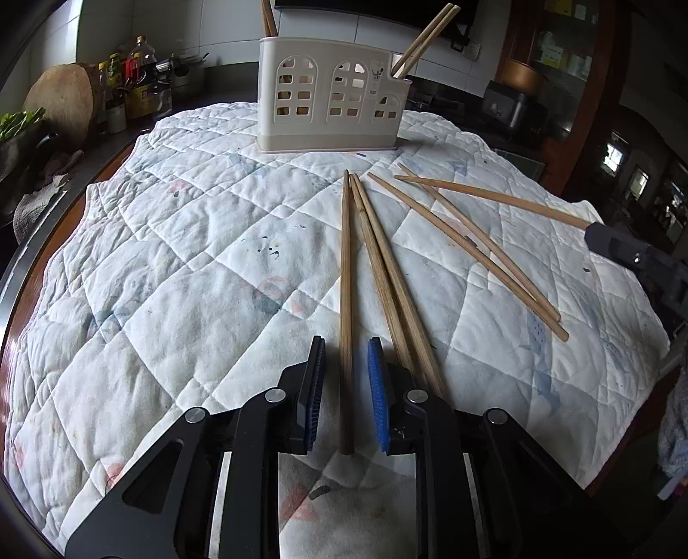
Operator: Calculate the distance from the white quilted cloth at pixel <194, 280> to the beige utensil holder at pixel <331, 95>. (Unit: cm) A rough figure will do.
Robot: Roughly 24 cm
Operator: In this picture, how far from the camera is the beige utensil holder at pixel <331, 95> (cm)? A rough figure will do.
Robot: Roughly 25 cm
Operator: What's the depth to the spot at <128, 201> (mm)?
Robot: Roughly 193 mm
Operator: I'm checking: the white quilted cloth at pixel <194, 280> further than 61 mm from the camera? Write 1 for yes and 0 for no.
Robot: 1
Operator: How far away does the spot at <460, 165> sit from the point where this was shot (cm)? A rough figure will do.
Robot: Roughly 35 cm
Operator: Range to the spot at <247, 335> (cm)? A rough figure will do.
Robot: Roughly 13 cm
